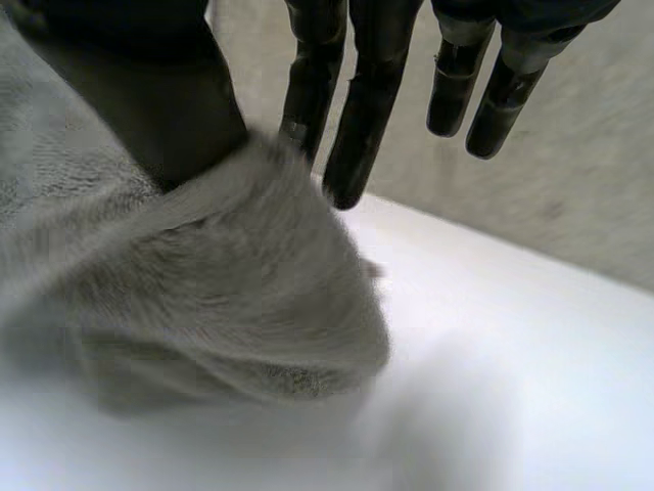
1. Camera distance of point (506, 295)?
about 489 millimeters
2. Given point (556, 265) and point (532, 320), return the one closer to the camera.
point (532, 320)
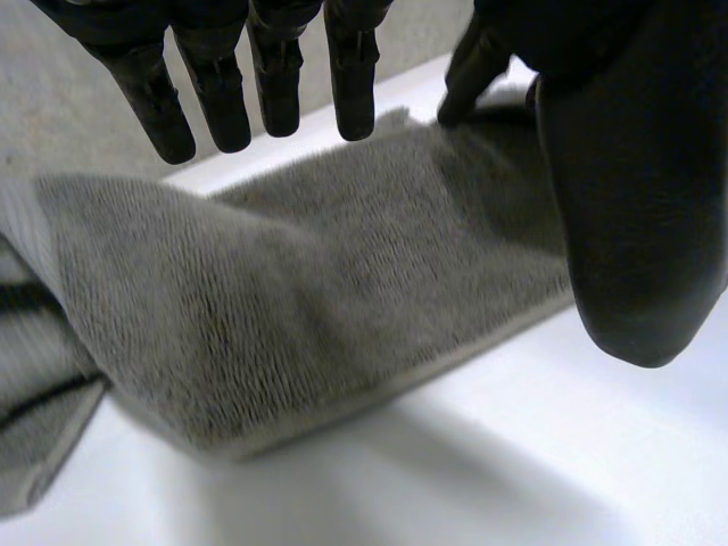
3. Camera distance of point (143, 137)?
about 662 millimeters
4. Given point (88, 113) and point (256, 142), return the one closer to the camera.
point (88, 113)
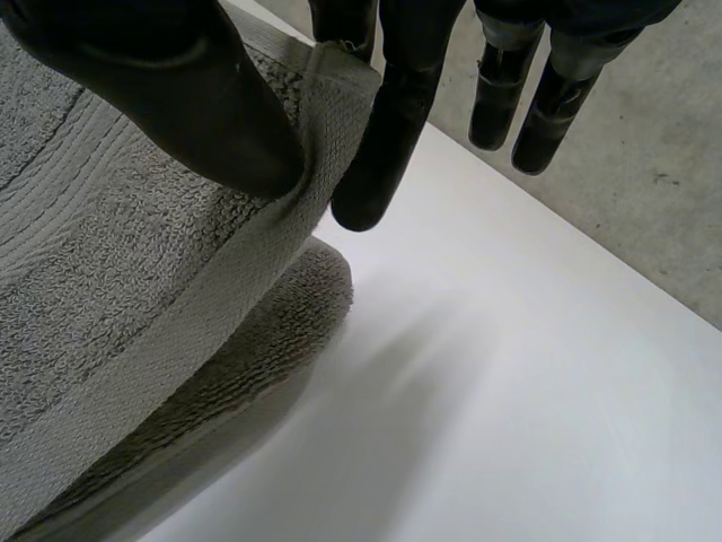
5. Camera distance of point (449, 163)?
about 587 millimeters
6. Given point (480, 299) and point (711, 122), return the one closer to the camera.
point (480, 299)
